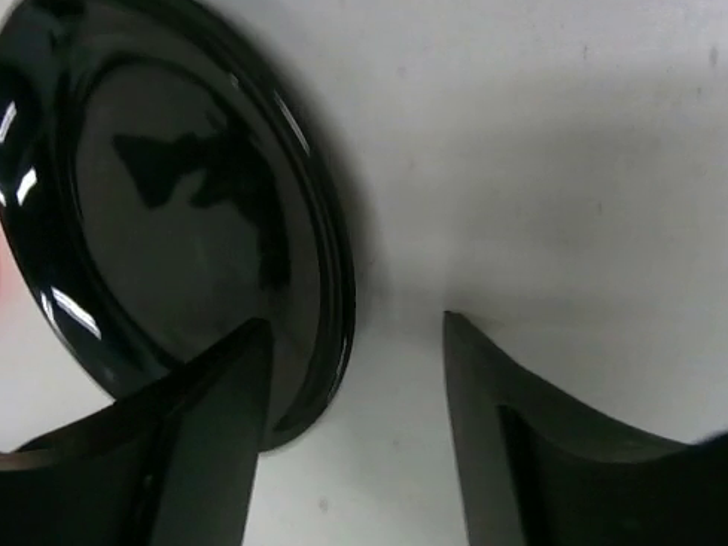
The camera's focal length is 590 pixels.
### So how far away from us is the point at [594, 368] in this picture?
136mm

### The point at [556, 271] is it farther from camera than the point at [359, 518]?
no

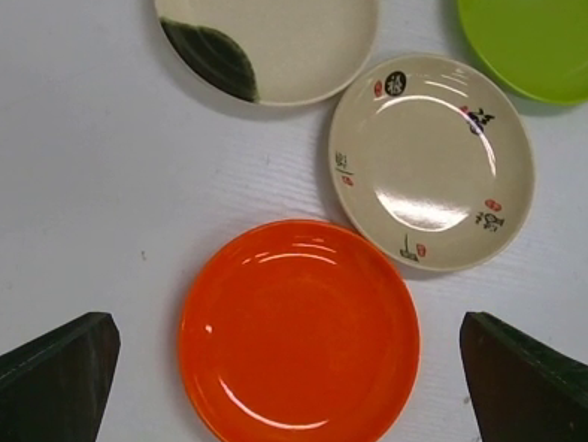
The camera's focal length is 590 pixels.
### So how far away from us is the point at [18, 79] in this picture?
357mm

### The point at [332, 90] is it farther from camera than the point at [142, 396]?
yes

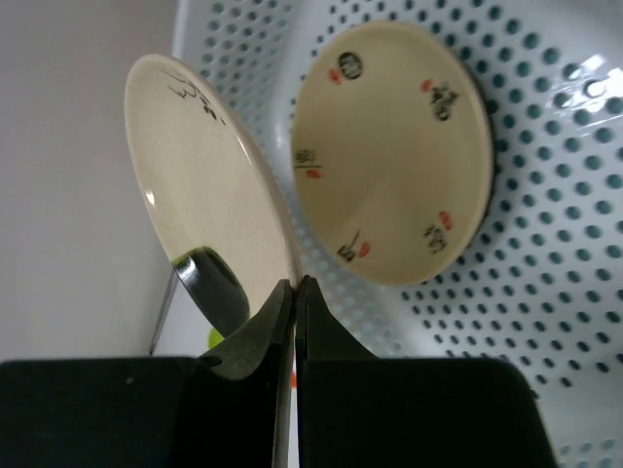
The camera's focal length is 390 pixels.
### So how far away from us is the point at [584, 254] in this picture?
182mm

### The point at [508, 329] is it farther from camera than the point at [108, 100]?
no

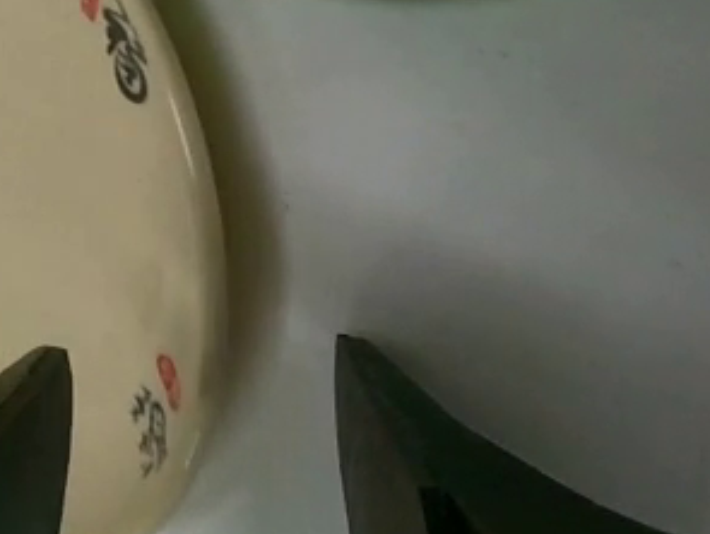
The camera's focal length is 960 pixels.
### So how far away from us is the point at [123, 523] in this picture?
189mm

